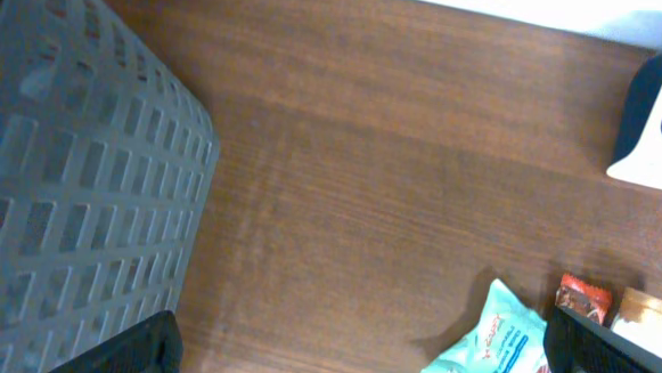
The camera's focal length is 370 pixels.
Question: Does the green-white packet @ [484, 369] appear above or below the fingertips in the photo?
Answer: below

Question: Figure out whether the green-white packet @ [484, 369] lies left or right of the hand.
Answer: right

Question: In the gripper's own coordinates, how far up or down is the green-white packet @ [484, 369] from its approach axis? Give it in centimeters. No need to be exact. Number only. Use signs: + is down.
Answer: +22

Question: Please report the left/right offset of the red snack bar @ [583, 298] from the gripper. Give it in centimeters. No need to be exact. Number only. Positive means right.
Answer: +21

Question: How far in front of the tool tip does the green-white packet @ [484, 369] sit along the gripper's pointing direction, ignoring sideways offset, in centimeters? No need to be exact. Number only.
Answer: 17

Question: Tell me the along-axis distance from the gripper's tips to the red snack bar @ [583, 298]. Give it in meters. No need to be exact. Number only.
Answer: 0.21

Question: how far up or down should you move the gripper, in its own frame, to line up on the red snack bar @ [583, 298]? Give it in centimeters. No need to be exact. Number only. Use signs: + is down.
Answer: +17

